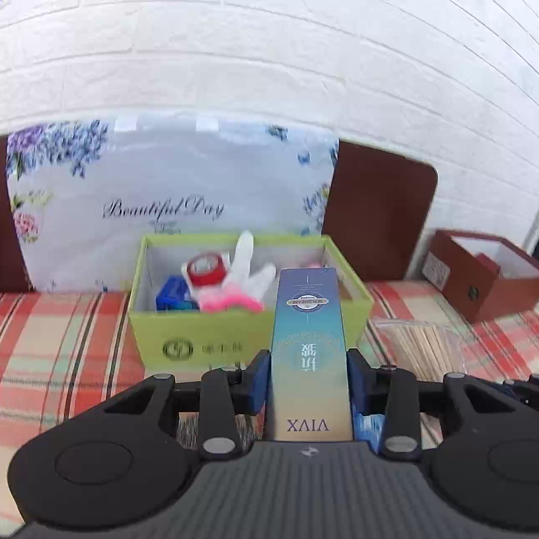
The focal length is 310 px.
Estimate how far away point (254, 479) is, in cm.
5.0
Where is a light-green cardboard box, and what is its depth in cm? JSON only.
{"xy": [188, 341], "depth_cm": 31.0}
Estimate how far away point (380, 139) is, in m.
0.454
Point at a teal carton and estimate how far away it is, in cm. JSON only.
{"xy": [309, 405], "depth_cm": 11.8}
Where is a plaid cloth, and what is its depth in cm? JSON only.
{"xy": [59, 354], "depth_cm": 28.4}
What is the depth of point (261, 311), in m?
0.313
